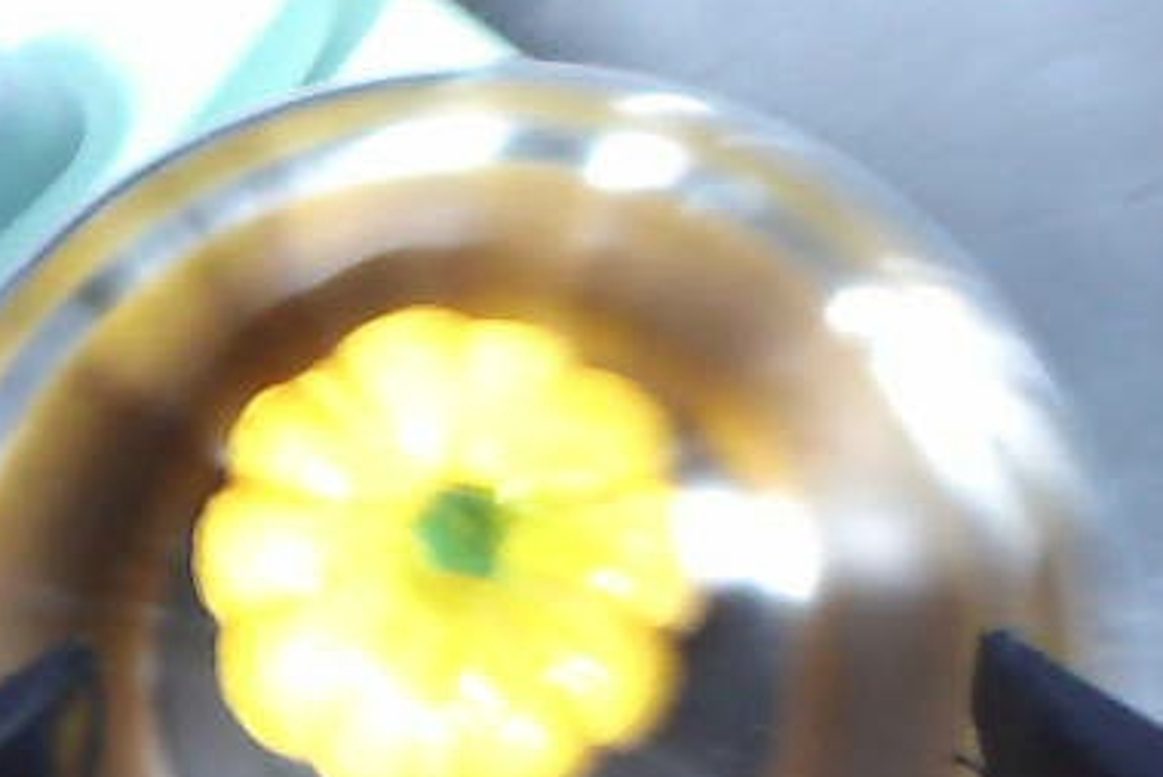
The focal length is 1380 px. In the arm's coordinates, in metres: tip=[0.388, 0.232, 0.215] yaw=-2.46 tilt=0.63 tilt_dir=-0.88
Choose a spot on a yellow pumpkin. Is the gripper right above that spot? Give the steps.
Yellow pumpkin: pixel (443, 551)
Going straight down, the gripper lands at: (537, 695)
Offset right in the image ~ -0.013 m
Offset up in the image ~ 0.020 m
Image right, in the arm's axes = (cos(yaw), sin(yaw)) = (cos(-2.46), sin(-2.46)) = (-0.777, -0.630)
Image up, in the arm's axes = (-sin(yaw), cos(yaw)) = (0.630, -0.777)
Move = offset right * image right + offset up * image up = -0.013 * (-0.777, -0.630) + 0.020 * (0.630, -0.777) = (0.023, -0.007) m
Goal = tip + move = (0.388, 0.232) + (0.023, -0.007) = (0.411, 0.225) m
Length of the move = sqrt(0.023**2 + (-0.007)**2) = 0.024 m
Lined up (within 0.02 m)? 0.024 >= 0.02, so no
